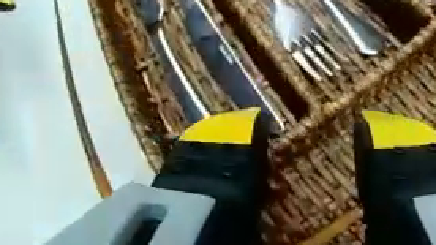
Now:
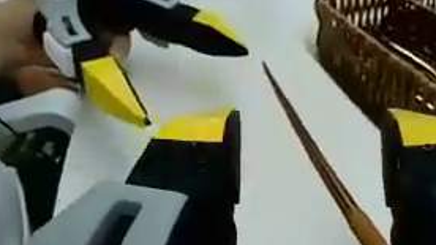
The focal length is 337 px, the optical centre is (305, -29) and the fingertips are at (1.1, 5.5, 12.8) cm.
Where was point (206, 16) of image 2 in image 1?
out of view
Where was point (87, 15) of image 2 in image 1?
out of view
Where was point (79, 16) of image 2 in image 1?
out of view
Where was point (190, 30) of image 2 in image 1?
out of view
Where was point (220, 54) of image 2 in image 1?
[1, 10]
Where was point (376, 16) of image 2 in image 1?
out of view
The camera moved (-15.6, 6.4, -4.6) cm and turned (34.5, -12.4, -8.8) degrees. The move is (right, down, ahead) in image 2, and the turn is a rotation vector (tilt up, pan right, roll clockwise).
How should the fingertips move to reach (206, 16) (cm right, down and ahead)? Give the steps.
In image 1: out of view, so can't triangulate
Estimated depth ~ 24.0 cm
Right of the camera ~ -7.3 cm
Down from the camera ~ 3.3 cm
From the fingertips = (right, down, depth) - fingertips = (-7.3, 3.3, 24.0) - (1.1, 5.5, 12.8) = (-8.4, -2.2, 11.2) cm
Would closing now pinch that exact spot? no
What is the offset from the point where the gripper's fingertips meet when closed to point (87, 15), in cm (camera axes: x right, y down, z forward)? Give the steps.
In image 1: out of view, so can't triangulate
Estimated depth ~ 21.4 cm
Right of the camera ~ -16.5 cm
Down from the camera ~ 3.3 cm
From the fingertips = (right, down, depth) - fingertips = (-16.5, 3.3, 21.4) - (1.1, 5.5, 12.8) = (-17.6, -2.2, 8.6) cm
Would closing now pinch that exact spot? no
